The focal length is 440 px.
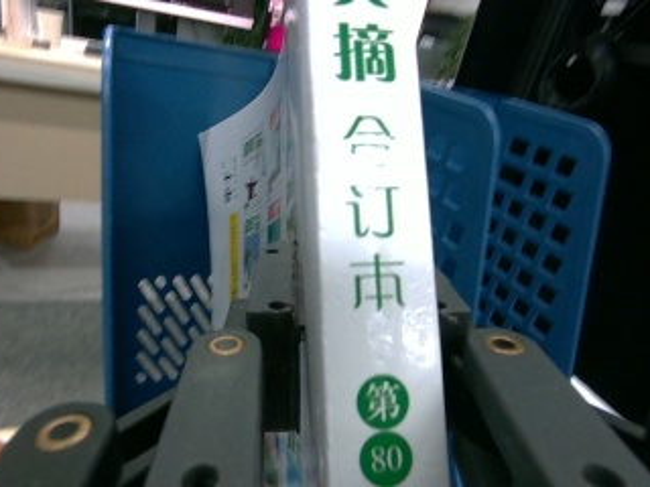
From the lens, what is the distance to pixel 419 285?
73 millimetres

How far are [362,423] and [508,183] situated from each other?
27.2 centimetres

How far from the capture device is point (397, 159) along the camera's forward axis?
74mm

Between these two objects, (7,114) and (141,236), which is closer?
(141,236)

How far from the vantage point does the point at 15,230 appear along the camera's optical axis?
5.092ft

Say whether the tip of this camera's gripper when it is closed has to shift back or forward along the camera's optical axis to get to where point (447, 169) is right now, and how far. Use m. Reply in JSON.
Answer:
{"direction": "forward", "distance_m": 0.123}

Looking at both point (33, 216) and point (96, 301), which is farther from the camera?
point (33, 216)

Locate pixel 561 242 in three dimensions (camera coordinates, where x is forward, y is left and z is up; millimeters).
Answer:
(275, -144, 1)

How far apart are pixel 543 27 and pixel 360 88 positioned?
1.31 m

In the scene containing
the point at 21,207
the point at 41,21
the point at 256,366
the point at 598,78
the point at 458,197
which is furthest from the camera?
the point at 21,207

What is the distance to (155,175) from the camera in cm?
23.3

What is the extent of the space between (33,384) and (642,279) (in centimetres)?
153.1

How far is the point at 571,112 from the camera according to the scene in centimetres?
114.4

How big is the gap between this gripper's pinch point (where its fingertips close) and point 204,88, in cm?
15.4

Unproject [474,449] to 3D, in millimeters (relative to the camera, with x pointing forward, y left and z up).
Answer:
(71, -24, -33)

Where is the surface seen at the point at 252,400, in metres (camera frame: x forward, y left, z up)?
(0.060, 0.010, -0.022)

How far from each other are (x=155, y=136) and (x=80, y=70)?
1154mm

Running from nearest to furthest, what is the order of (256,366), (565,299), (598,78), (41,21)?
1. (256,366)
2. (565,299)
3. (598,78)
4. (41,21)

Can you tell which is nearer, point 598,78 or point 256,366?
point 256,366

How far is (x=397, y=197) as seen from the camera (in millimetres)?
74

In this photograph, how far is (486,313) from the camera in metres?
0.32

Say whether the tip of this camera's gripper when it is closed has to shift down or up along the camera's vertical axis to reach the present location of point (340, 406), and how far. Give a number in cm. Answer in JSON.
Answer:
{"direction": "down", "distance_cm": 1.7}

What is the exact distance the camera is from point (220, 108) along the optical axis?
23.0 centimetres

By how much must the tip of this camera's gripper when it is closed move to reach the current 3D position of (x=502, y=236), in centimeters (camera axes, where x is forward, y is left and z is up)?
(19.7, -11.9, 1.3)

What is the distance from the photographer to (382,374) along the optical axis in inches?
2.73

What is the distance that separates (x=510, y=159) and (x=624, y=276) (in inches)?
40.45

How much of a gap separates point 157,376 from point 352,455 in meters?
0.27
